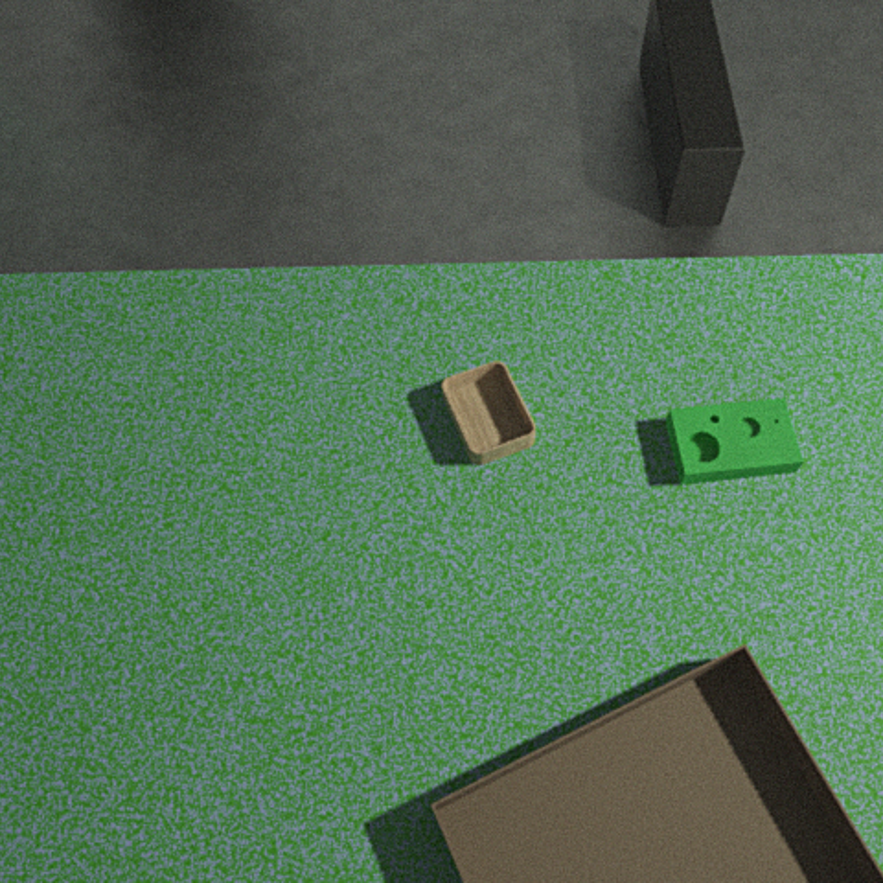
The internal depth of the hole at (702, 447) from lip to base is 1.2 cm.
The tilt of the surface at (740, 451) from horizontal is 0 deg.
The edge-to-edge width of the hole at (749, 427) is 2.1 cm.
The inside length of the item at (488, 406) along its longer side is 8.0 cm.
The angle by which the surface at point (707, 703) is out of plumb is 90 deg.
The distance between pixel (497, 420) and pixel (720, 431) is 20.2 cm.
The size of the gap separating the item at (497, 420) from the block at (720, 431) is 12.4 cm.
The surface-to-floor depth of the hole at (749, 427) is 0.6 cm.
